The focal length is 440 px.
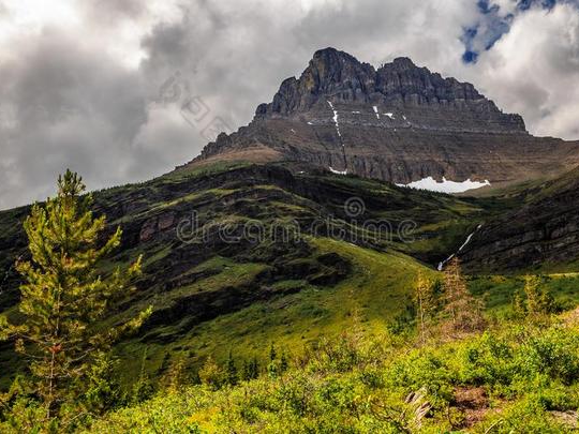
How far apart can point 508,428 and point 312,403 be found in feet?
28.5

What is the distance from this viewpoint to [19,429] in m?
17.1

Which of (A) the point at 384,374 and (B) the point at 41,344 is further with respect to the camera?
(B) the point at 41,344

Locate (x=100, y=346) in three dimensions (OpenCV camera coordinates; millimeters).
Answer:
(-12888, 8848, 30231)

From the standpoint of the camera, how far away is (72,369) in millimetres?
29082

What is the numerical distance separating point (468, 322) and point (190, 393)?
48.0 meters

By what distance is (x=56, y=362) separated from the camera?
91.9ft

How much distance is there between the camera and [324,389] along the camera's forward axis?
19.3 m

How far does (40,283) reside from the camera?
2767 cm

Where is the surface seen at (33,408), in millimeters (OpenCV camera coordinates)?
(-10459, 7859, 18230)

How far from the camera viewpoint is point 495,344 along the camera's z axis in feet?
63.6

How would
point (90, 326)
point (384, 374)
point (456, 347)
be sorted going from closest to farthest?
1. point (384, 374)
2. point (456, 347)
3. point (90, 326)

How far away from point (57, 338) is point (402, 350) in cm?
2480

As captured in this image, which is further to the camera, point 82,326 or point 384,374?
point 82,326

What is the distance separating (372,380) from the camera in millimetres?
20424

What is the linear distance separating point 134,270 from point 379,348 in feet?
73.3

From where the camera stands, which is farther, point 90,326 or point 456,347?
point 90,326

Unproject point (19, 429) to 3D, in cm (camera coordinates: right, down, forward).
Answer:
(-1035, 815, 1712)

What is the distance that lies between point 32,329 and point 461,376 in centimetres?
2553

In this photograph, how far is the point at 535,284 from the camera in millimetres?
77146

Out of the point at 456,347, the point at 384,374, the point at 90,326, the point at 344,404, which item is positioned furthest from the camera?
the point at 90,326

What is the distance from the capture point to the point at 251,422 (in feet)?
64.7

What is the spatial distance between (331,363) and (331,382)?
548 inches
